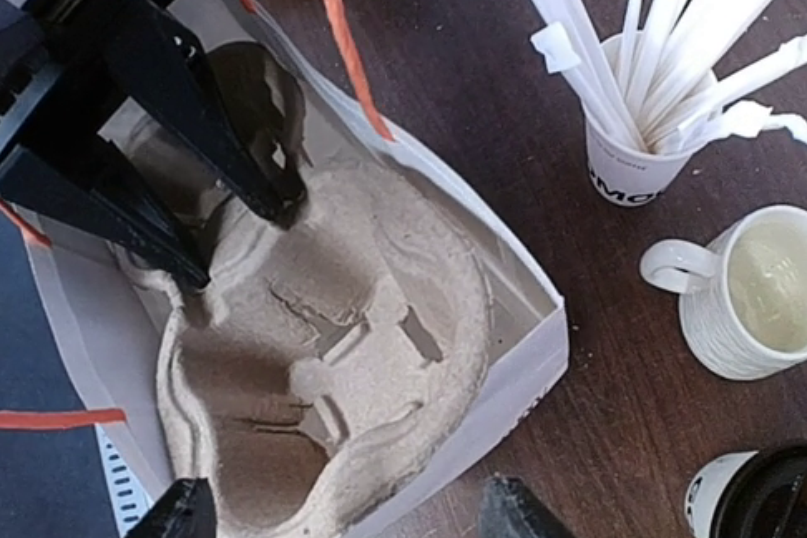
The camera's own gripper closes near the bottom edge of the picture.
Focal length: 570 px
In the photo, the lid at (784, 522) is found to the right of the gripper.
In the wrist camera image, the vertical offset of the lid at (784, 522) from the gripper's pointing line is 11.8 cm down.
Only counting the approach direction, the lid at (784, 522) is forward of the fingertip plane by 4.2 cm.
